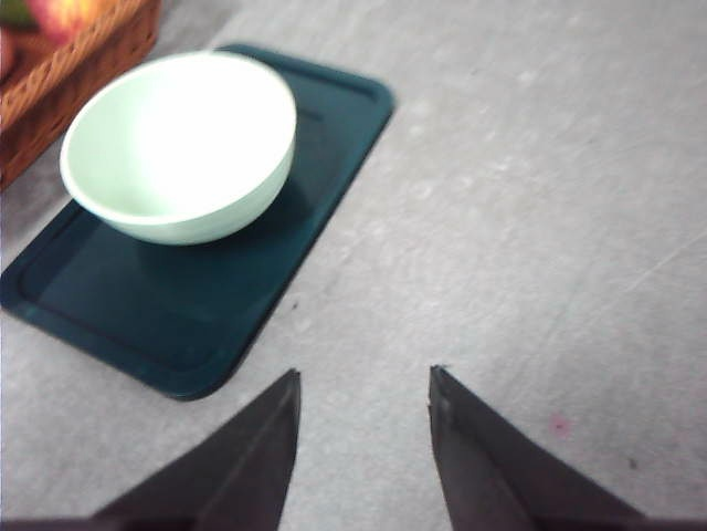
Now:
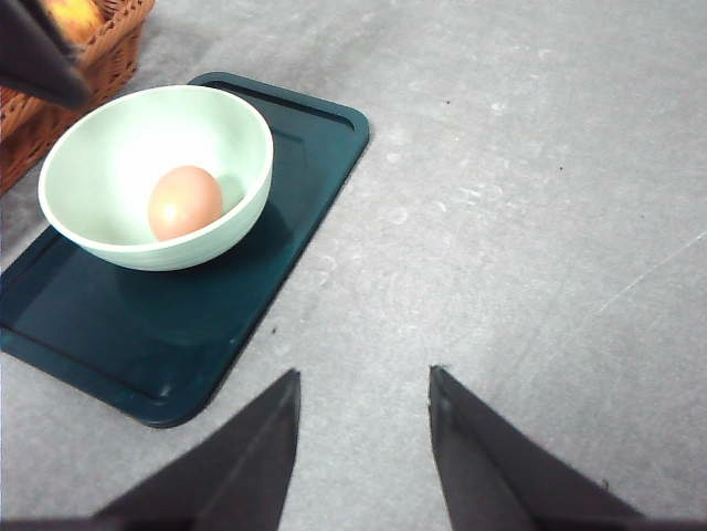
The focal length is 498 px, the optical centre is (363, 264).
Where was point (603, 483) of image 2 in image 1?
[628, 465]
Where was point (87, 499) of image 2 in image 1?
[112, 470]
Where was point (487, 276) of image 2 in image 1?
[513, 252]
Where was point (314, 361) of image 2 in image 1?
[335, 336]
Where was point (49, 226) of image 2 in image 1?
[71, 200]
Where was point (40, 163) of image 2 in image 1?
[61, 137]
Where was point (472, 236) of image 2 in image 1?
[497, 211]
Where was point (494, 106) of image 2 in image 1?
[522, 77]
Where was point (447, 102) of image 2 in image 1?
[474, 72]
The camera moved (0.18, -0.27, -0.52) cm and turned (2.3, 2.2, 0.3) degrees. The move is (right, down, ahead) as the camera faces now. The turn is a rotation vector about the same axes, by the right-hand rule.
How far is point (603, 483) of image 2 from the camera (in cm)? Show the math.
In image 1: (628, 465)
Lens distortion: small
Without the rotation = (628, 465) rotated by (-2.3, -2.2, -0.3) degrees = (609, 483)
Shift in x = 609 - 603 = 6 px, too small to triangulate
Estimated depth ~ 25.1 cm
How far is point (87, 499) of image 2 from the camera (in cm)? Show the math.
In image 1: (112, 470)
Lens distortion: small
Without the rotation = (112, 470) rotated by (-2.3, -2.2, -0.3) degrees = (84, 500)
Shift in x = 84 - 87 = -3 px, too small to triangulate
Estimated depth ~ 25.0 cm
